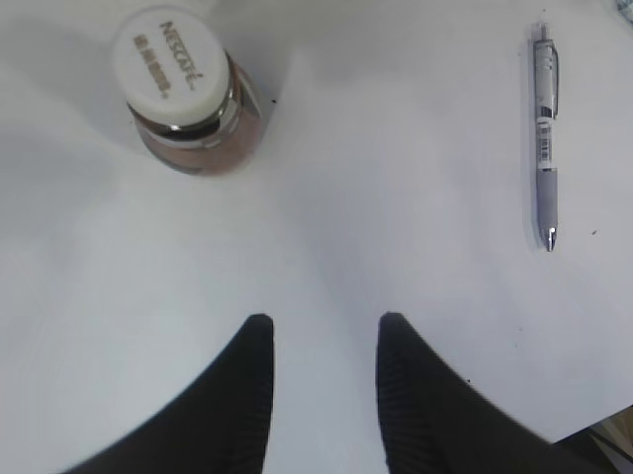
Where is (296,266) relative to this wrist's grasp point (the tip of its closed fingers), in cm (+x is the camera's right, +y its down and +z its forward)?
(-1.5, -0.2, 19.1)

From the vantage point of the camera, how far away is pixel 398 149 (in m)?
0.316

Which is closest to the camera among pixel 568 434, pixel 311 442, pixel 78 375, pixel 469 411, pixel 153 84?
pixel 469 411

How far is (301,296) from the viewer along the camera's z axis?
31.3 centimetres

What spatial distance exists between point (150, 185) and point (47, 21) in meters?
0.109

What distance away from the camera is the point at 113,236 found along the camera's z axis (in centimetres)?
29.5

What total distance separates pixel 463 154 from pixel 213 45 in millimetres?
222

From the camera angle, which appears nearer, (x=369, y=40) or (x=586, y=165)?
(x=369, y=40)

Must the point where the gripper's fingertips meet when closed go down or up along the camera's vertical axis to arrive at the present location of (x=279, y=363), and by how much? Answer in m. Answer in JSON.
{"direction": "down", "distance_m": 0.061}

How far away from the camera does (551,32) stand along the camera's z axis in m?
0.325

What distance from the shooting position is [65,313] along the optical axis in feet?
0.965

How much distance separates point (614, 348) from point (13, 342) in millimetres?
394

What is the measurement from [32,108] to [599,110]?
0.360m

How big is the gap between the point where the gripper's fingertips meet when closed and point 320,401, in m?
0.217

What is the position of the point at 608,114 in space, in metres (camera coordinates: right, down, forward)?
(0.199, -0.073, 0.334)

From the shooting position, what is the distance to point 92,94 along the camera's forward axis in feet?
0.944

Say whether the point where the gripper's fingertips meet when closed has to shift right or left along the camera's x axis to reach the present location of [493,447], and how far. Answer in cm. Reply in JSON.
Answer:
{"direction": "right", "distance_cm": 2.2}

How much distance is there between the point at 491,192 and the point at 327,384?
0.549 ft

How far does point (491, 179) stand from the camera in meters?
0.326

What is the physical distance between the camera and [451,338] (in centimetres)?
32.9

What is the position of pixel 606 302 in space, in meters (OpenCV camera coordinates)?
(0.203, 0.058, 0.343)

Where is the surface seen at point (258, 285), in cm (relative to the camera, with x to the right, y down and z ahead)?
(-3.7, 4.2, 30.9)

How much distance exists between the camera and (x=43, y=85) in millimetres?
284

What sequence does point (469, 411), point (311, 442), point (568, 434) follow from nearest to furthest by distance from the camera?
point (469, 411)
point (311, 442)
point (568, 434)

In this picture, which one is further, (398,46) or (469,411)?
(398,46)

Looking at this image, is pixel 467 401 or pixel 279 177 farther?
pixel 279 177

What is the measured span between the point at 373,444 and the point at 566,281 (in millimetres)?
172
